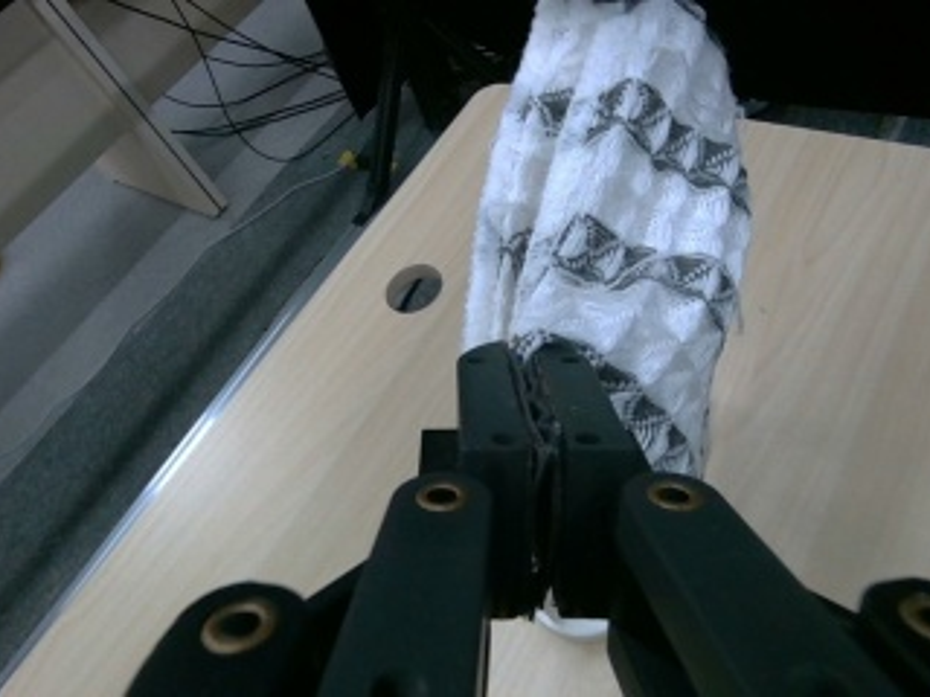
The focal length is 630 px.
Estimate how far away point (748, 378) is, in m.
0.40
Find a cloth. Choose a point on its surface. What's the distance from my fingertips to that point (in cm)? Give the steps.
Where the fingertips would meet: pixel (524, 384), depth ~ 11.2 cm
Cloth: pixel (611, 239), depth ~ 14.3 cm
Forward = object depth - fingertip depth = 14.3 - 11.2 = 3.1 cm
Right of the fingertips ~ 2.3 cm
Down from the fingertips ~ -3.1 cm
Straight-line distance = sqrt(forward**2 + right**2 + down**2) = sqrt(3.1**2 + 2.3**2 + (-3.1)**2) = 5.0 cm
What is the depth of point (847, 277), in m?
0.41
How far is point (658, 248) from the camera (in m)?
0.15
